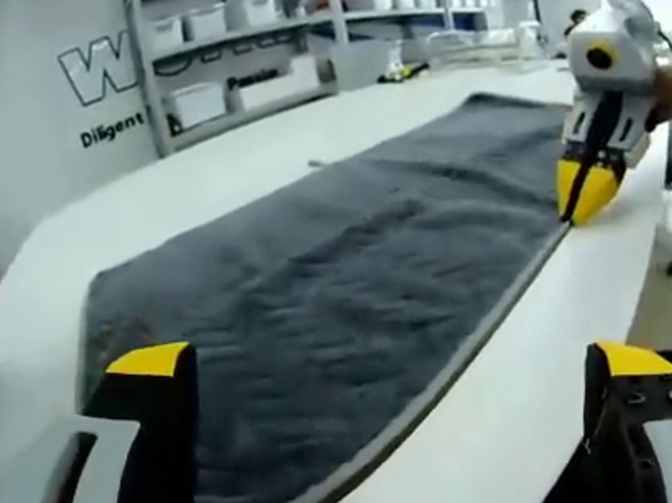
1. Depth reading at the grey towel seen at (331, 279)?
25.0 cm
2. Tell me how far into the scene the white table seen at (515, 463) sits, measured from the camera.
11.1 cm
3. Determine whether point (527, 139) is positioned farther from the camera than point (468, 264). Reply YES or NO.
YES
